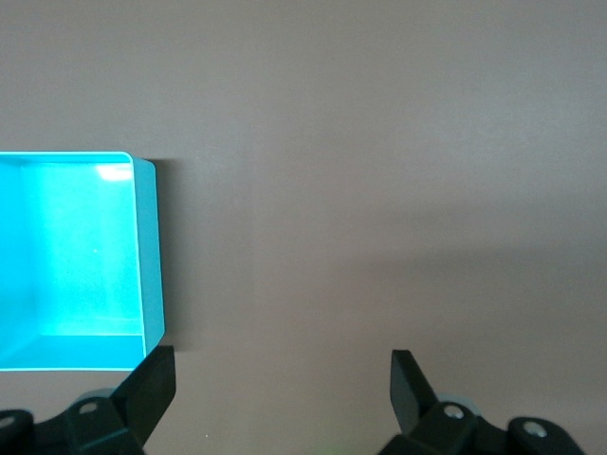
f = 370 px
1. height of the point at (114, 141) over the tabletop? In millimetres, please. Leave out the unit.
0
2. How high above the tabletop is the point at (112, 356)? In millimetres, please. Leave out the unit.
62
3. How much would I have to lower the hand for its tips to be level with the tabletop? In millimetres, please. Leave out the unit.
457
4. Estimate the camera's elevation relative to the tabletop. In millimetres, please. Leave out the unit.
611
